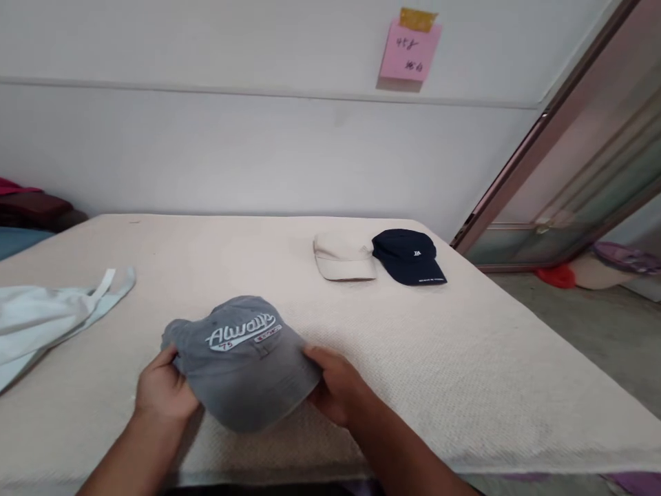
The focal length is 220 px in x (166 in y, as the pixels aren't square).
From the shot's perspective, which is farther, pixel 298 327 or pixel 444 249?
pixel 444 249

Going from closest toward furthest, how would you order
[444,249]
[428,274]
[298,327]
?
[298,327], [428,274], [444,249]

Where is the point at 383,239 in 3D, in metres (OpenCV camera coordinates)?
(0.154, -0.034, 0.659)

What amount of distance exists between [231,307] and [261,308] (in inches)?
1.79

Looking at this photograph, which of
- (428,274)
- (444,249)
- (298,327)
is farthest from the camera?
(444,249)

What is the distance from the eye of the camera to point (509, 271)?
1.45 meters

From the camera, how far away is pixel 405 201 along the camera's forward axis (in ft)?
3.24

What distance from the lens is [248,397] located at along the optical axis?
0.749 ft

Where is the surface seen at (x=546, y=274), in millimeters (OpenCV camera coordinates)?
(1249, 209, 1398)

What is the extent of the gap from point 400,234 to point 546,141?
0.70 m

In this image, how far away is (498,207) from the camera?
3.223ft

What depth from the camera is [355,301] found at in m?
0.50

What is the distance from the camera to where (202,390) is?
0.796ft

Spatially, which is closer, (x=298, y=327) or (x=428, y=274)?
(x=298, y=327)

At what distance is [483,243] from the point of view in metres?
1.32

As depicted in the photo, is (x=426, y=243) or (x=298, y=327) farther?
(x=426, y=243)

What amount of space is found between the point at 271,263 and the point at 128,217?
659mm

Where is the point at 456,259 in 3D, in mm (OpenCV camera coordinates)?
(381, 47, 706)

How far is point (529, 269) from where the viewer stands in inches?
56.17

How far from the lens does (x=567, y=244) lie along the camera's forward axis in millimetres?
1311

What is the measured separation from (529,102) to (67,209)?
5.206 feet

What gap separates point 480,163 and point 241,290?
1.00m

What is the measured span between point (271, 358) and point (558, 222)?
1.50 meters
